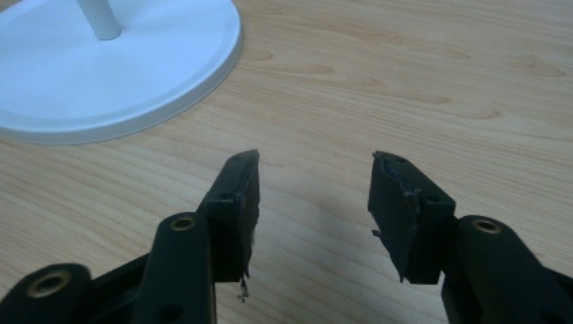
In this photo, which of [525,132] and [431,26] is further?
[431,26]

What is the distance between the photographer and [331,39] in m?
0.24

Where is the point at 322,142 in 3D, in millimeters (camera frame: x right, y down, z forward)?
(23, -13, 182)

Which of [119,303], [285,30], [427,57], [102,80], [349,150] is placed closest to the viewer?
[119,303]

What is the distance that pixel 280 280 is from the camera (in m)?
0.14

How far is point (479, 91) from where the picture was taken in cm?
20.8

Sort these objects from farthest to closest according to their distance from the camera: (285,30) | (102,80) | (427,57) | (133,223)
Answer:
(285,30), (427,57), (102,80), (133,223)

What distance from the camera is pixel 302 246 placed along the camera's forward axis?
0.14m

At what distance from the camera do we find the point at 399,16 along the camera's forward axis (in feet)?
0.86

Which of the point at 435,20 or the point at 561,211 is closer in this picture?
the point at 561,211

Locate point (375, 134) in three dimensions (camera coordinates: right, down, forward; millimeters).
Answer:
(57, -18, 186)

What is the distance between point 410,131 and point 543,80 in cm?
12.1

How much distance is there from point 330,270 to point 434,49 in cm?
20.0

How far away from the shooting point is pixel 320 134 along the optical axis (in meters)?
0.19

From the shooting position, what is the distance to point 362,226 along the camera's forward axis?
151 millimetres

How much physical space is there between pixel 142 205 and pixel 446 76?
0.22 meters

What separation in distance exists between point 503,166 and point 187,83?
20.5 centimetres

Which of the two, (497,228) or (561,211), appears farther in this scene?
(561,211)

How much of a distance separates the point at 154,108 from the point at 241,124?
2.16 inches

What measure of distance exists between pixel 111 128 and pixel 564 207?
0.26 m

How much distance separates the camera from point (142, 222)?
0.15m

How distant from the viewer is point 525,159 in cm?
17.4

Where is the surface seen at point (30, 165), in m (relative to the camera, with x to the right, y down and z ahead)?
(-0.151, 0.002, 0.172)
